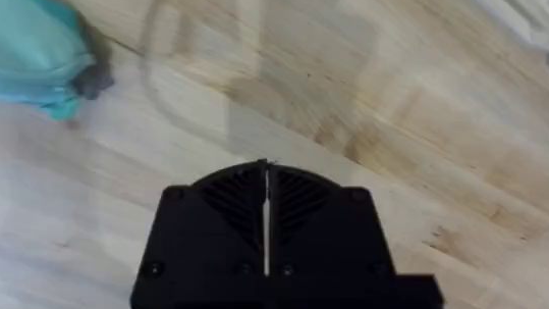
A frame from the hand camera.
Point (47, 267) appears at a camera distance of 15 in.
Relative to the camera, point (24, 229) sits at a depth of 14 in.
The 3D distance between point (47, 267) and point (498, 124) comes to 18 in.
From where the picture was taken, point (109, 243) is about 15 in away.
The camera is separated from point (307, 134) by 14 in.
